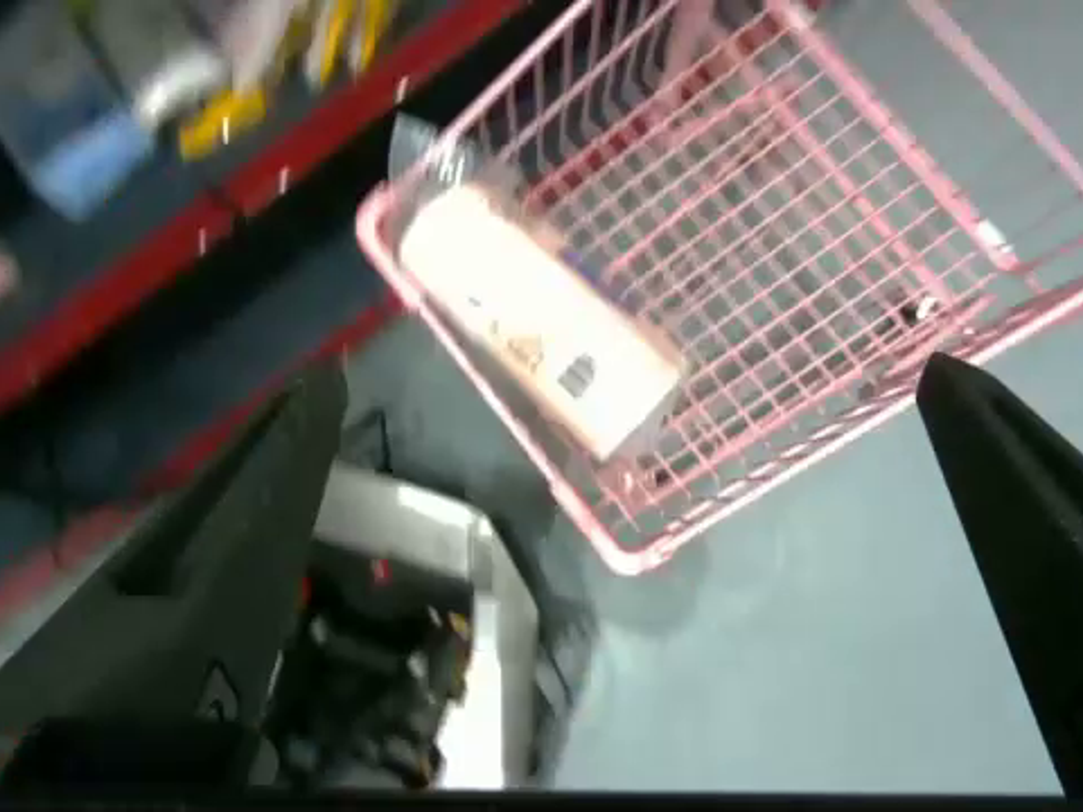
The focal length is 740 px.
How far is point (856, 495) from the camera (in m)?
1.092
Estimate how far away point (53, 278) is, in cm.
79.3
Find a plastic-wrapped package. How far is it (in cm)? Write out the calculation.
Position in the image: (73, 136)
Opposite edges: (5, 143), (105, 74)
Span in pixels = sqrt((105 - 5)^2 + (143 - 74)^2) = 121 px
Real span: about 11.8 cm
Distance from the camera = focal length * real span / span in pixels = 740 * 11.8 / 121 = 72.2 cm
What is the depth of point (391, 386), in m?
1.164
